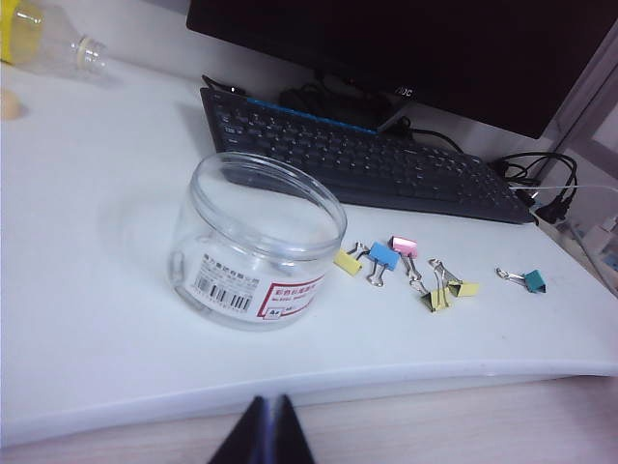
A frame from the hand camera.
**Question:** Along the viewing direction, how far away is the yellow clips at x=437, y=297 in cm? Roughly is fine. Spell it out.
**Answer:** Thirty-six centimetres

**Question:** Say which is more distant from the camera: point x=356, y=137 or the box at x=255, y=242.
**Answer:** Point x=356, y=137

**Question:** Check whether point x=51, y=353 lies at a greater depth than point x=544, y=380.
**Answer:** No

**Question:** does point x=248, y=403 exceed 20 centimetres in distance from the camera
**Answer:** Yes

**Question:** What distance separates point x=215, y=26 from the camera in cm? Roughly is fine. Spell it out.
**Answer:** Forty-five centimetres

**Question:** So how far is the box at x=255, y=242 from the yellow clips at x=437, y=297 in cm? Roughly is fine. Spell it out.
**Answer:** Twenty centimetres

